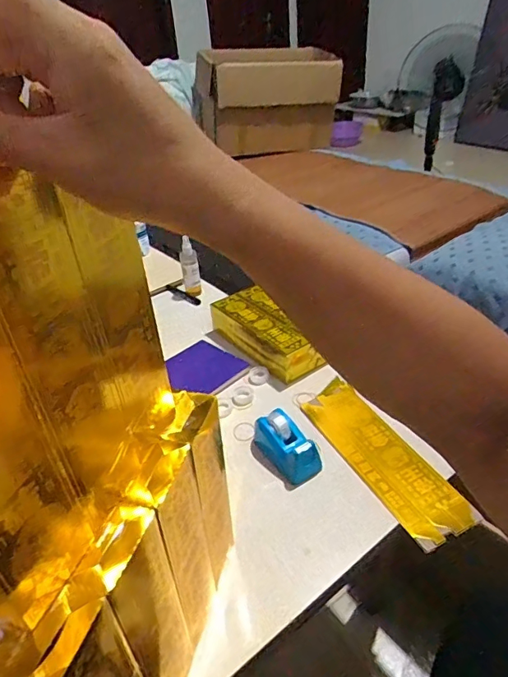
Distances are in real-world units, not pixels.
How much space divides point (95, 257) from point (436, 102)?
8.333 feet

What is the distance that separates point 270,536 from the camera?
618 millimetres

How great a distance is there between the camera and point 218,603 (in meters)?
0.561

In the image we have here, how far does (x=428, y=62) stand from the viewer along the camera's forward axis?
2.159 metres

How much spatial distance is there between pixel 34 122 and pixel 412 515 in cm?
62.8

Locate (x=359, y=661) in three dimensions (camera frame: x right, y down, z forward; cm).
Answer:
(21.2, 64.9, 93.5)

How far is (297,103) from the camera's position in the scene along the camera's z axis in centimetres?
231.2

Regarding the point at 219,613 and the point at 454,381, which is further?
the point at 219,613

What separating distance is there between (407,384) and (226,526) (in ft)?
1.203

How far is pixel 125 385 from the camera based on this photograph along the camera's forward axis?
35.6cm

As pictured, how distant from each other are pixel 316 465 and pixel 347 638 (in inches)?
20.58

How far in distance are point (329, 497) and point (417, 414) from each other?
0.422 meters

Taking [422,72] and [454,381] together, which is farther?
[422,72]

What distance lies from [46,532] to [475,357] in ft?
0.918

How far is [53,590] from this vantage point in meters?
0.308

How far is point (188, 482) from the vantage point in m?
0.421

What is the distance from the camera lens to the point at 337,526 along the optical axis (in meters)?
0.632

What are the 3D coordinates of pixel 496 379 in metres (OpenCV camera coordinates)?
(0.136, 0.023, 0.263)

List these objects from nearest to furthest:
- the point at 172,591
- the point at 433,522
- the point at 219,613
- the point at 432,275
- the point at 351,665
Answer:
the point at 172,591 → the point at 219,613 → the point at 433,522 → the point at 351,665 → the point at 432,275

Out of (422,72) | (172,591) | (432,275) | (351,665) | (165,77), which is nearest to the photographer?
(172,591)

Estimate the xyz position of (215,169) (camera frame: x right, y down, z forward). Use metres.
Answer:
(-0.018, -0.078, 0.215)

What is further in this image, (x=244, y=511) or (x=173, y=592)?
(x=244, y=511)

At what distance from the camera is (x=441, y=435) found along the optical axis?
28.8cm
